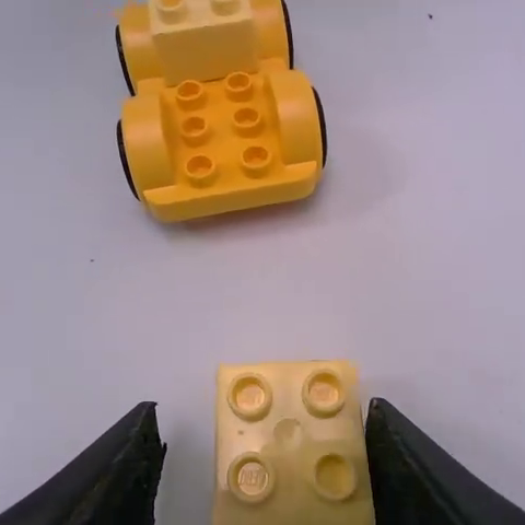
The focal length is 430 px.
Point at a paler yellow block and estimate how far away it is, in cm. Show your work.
Location: (292, 465)
Edges: (216, 442), (363, 442)
Apparent size = 363 - 216 = 147 px
Actual size ≈ 3.0 cm
Depth = focal length * actual size / apparent size = 430 * 3.0 / 147 = 8.8 cm
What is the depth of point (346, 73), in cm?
17.1
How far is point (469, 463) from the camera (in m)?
0.10
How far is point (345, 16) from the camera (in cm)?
18.8
